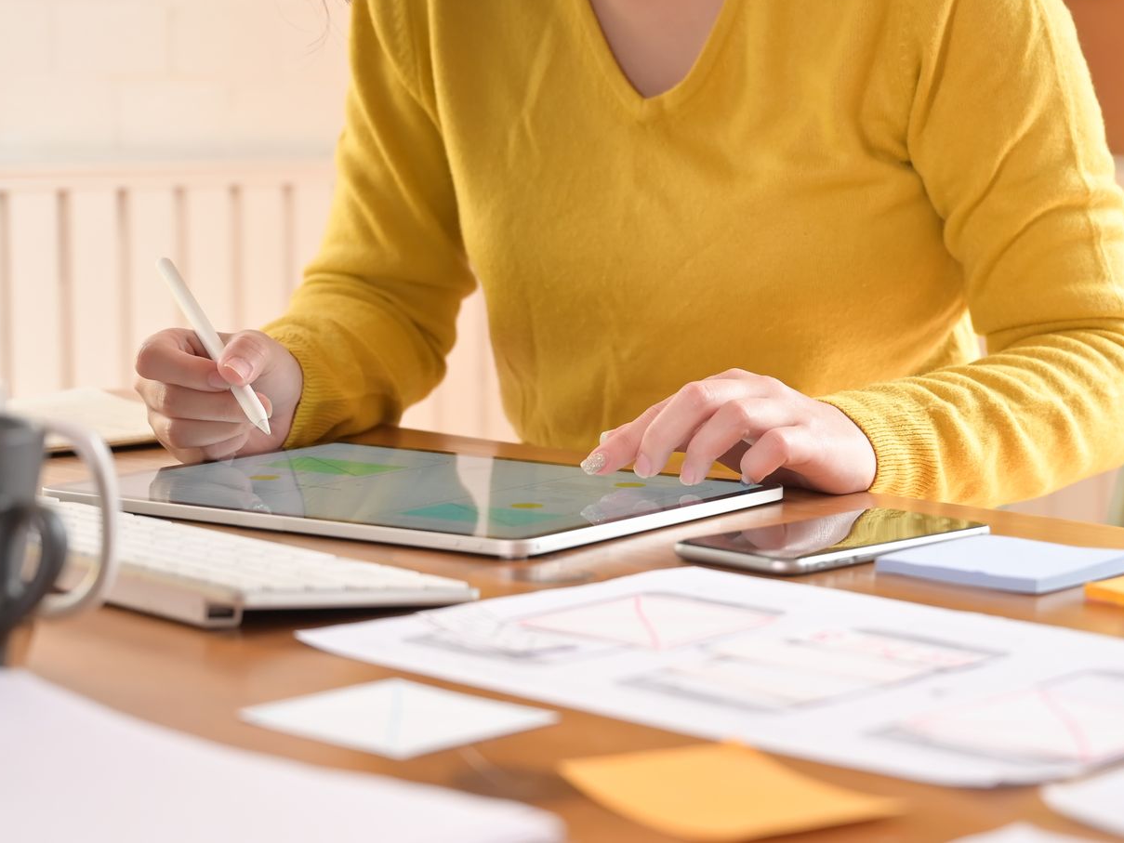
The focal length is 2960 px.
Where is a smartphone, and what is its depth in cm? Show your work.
Position in the image: (823, 540)
Endpoints: (681, 555), (986, 525)
Span in the image = sqrt((986 - 681)^2 + (555 - 525)^2) = 306 px
Actual span ≈ 12.1 cm
Distance = focal length * actual span / span in the image = 2960 * 12.1 / 306 = 117.0 cm
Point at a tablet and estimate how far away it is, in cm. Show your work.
Position in the image: (427, 497)
Endpoints: (47, 492), (778, 497)
Span in the image = sqrt((778 - 47)^2 + (497 - 492)^2) = 731 px
Actual span ≈ 31.2 cm
Distance = focal length * actual span / span in the image = 2960 * 31.2 / 731 = 126.3 cm
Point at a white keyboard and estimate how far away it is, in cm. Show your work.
Position in the image: (237, 573)
Endpoints: (70, 547), (471, 599)
Span in the image = sqrt((471 - 70)^2 + (599 - 547)^2) = 404 px
Actual span ≈ 14.6 cm
Distance = focal length * actual span / span in the image = 2960 * 14.6 / 404 = 107.0 cm
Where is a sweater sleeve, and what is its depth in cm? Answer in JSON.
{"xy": [380, 243], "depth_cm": 174.0}
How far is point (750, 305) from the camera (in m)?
1.625
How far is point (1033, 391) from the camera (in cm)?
140.2
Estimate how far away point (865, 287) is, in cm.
161.9
